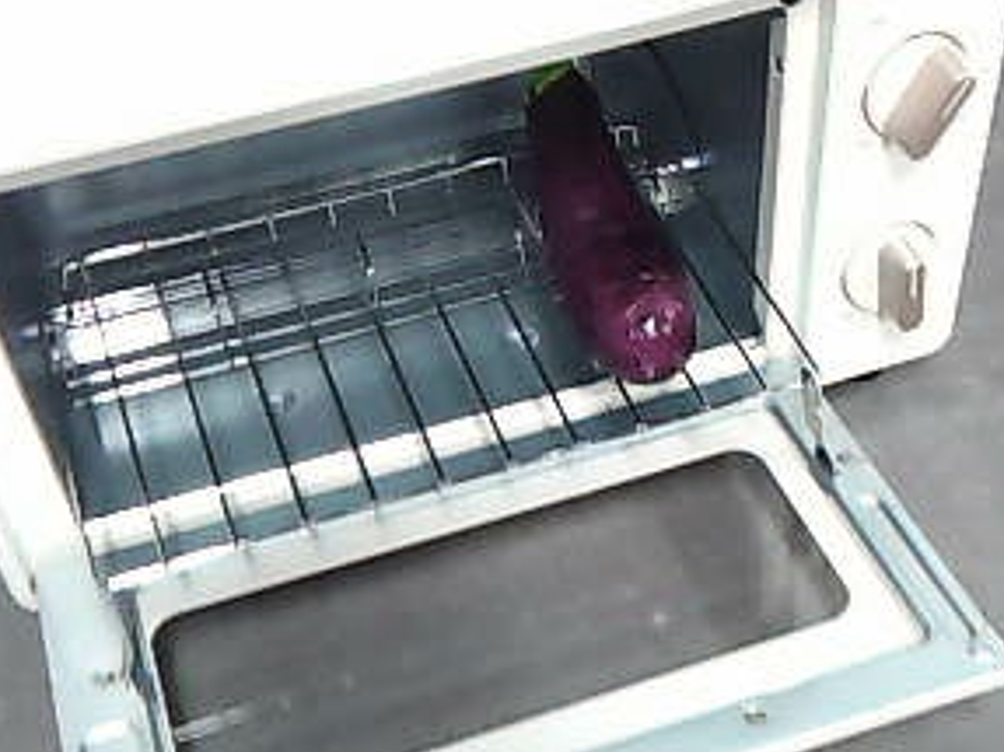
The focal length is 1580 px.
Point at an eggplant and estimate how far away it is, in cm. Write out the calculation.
Position in the image: (624, 278)
Endpoints: (546, 257), (648, 203)
Span in the image = √((648 - 546)² + (257 - 203)²) = 115 px
True span ≈ 4.0 cm
Depth = focal length · true span / span in the image = 1580 · 4.0 / 115 = 55.0 cm
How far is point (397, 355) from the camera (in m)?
0.617
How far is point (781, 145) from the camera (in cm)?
51.6
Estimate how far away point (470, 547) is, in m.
0.603
